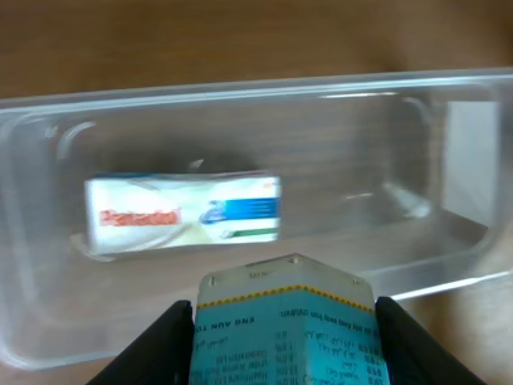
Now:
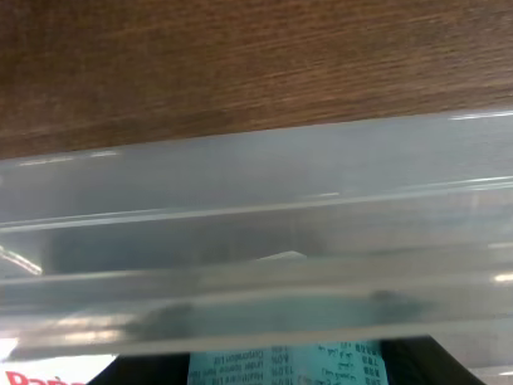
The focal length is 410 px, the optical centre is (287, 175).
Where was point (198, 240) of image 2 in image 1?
[190, 160]
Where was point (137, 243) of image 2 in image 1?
[157, 162]
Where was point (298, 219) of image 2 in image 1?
[241, 147]
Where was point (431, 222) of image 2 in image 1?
[302, 149]
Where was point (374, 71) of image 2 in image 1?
[273, 78]
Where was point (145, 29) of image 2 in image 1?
[174, 54]
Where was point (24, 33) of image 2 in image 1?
[116, 52]
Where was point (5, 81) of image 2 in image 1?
[101, 74]
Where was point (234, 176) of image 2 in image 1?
[211, 125]
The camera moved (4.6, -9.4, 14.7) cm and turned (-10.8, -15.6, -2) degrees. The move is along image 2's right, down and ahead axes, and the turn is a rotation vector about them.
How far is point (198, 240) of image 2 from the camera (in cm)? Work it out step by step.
Match in image 1: (190, 160)
Lens distortion: small
Corrected for the turn = (190, 160) rotated by (10.8, 15.6, 2) degrees = (305, 81)
Disparity in y = 81 − 240 = -159 px
Pixels from centre = 81 − 175 = -94 px
Depth = (focal length × move down − pixels from centre × move ahead) / disparity = (410 × (-9.4) − (-94) × 14.7) / (-159) = (-3854 − (-1381.8)) / (-159) = -2472.2 / (-159) = 15.5 cm
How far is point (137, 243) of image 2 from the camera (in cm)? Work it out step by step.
Match in image 1: (157, 162)
Lens distortion: small
Corrected for the turn = (157, 162) rotated by (10.8, 15.6, 2) degrees = (273, 83)
Disparity in y = 83 − 243 = -160 px
Pixels from centre = 83 − 175 = -92 px
Depth = (focal length × move down − pixels from centre × move ahead) / disparity = (410 × (-9.4) − (-92) × 14.7) / (-160) = (-3854 − (-1352.4)) / (-160) = -2501.6 / (-160) = 15.6 cm
